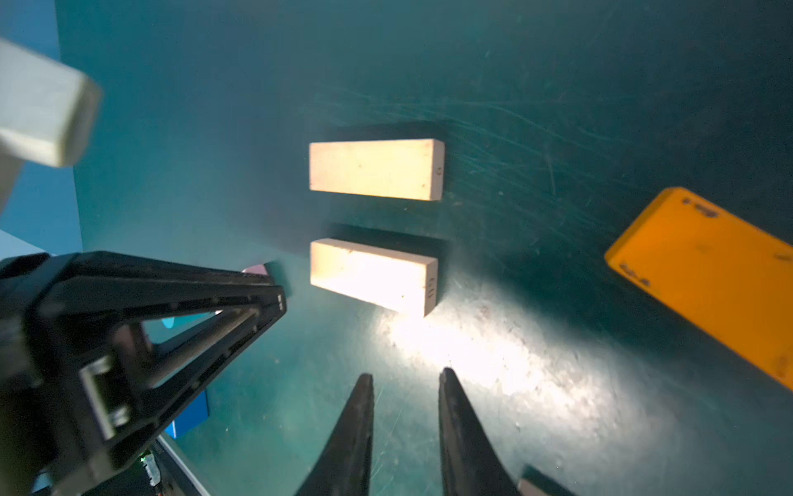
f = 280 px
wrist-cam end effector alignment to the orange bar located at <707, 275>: Right by 0.089 m and up by 0.040 m
